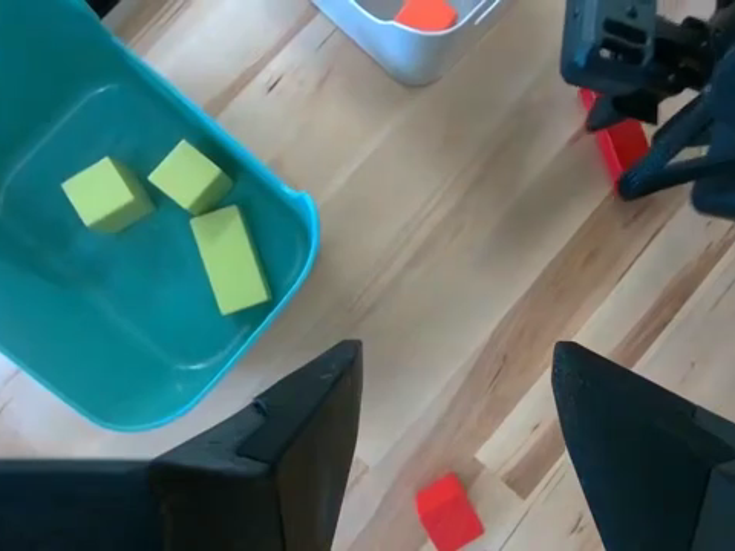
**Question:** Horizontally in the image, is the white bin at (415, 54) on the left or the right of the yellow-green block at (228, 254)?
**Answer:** right

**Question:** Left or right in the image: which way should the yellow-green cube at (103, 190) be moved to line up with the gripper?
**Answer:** right

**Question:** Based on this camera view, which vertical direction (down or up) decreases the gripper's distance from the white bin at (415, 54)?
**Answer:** up

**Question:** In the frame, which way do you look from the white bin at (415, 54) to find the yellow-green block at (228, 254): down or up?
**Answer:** down

